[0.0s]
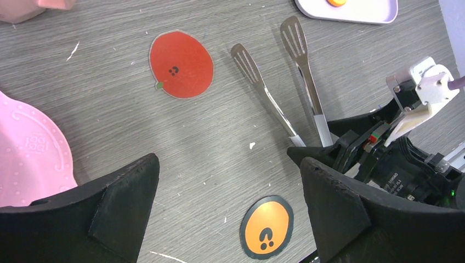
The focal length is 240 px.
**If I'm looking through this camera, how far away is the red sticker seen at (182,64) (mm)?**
302

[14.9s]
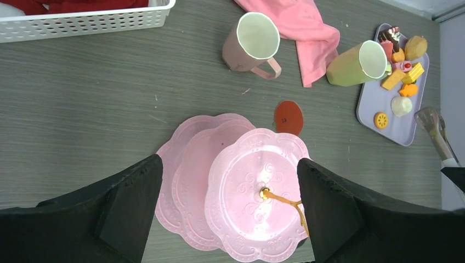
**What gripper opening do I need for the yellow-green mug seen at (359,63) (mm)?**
77

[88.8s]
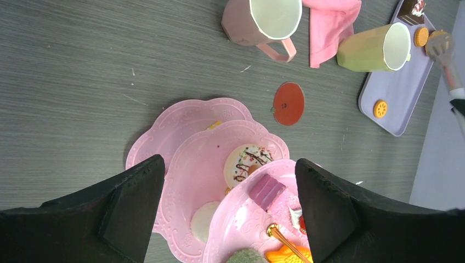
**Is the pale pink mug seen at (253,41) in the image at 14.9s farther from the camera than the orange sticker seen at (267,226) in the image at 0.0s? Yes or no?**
yes

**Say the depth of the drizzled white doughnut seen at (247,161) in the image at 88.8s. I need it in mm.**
296

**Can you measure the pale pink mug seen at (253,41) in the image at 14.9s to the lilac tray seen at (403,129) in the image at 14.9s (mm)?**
528

